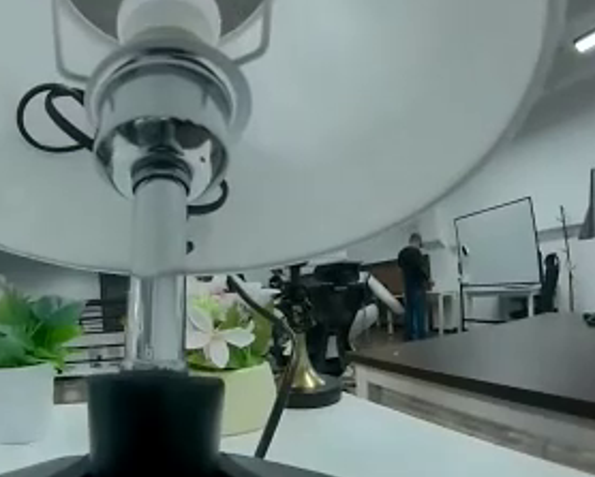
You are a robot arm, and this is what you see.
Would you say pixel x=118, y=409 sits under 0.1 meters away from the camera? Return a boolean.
True
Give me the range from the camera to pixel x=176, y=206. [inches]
4.0 inches.
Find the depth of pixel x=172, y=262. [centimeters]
9.4 centimeters.
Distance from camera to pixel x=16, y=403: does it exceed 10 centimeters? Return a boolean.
True
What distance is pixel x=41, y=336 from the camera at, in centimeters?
27.5 centimeters.
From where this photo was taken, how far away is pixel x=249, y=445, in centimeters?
30.2 centimeters.
